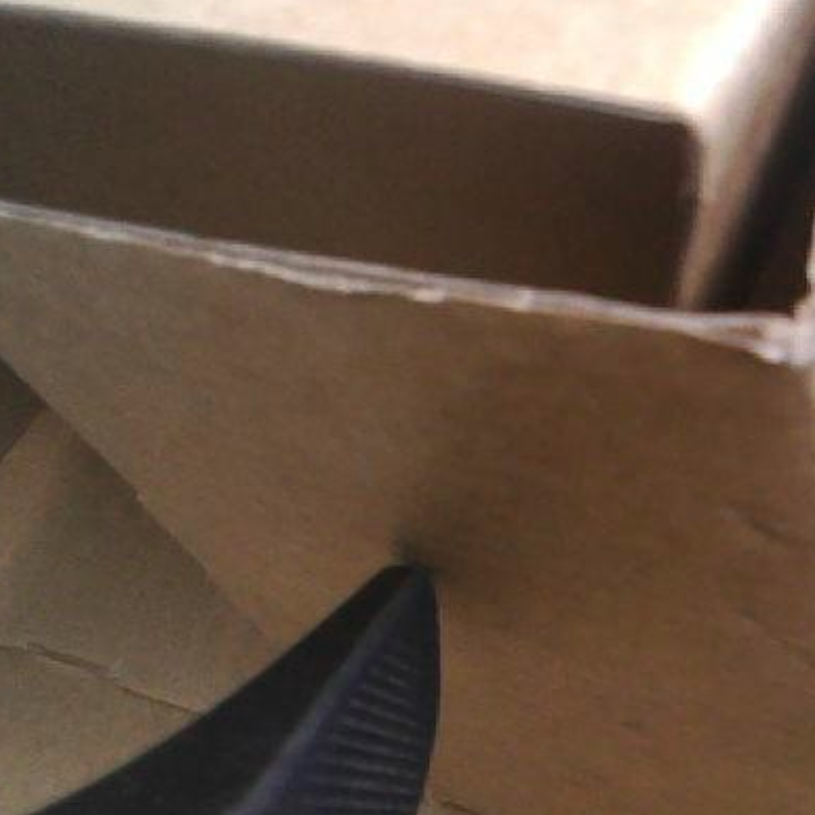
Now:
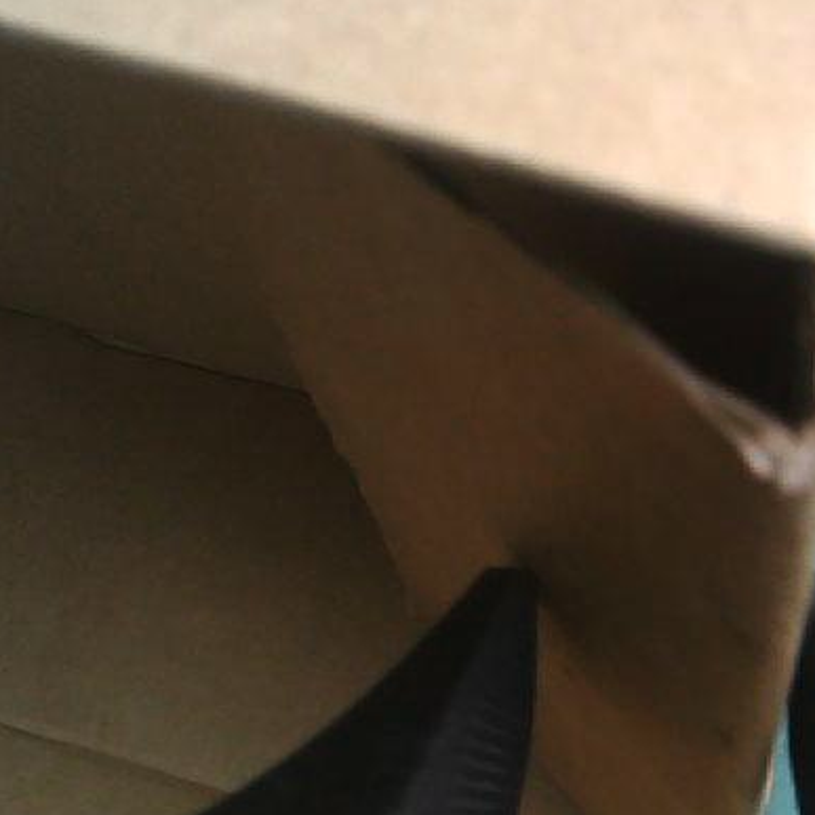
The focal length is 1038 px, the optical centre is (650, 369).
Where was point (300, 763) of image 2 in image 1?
on the gripper
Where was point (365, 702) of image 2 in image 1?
on the gripper
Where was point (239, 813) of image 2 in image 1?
on the gripper
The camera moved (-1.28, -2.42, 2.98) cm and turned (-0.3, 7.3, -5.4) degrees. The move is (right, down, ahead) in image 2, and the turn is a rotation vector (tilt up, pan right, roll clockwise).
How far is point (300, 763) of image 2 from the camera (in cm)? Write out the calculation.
In image 1: it moves with the camera, so can't triangulate
Depth by eye ~ 7.9 cm
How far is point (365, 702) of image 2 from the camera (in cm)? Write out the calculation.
In image 1: it moves with the camera, so can't triangulate
Depth by eye ~ 8.8 cm
